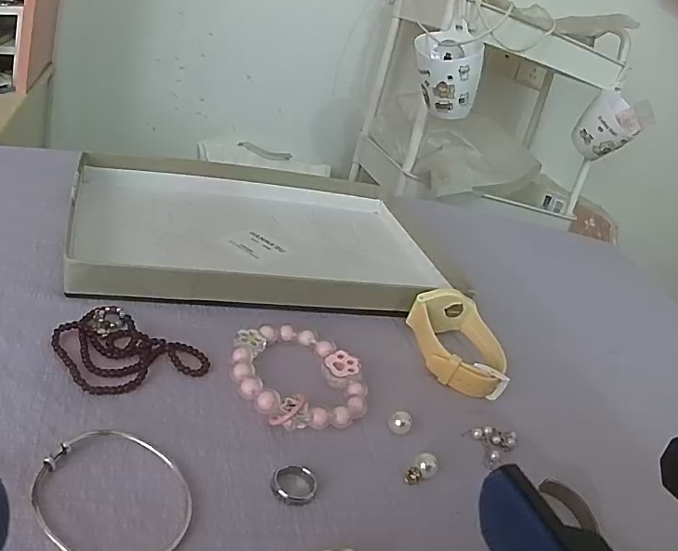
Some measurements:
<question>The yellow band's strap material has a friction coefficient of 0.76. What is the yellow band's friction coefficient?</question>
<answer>The yellow band's friction coefficient is 0.76.</answer>
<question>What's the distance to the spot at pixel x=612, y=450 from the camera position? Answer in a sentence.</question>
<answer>The spot at pixel x=612, y=450 sits 35.8 centimeters from the camera.</answer>
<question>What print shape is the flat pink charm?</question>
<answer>Paw</answer>
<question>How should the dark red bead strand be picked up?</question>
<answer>Gently, without snagging or pulling</answer>
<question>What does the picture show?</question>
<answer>Assorted jewelry and a yellow watch-like band lie on a pale purple cloth in front of a shallow open box, with a white rack behind.</answer>
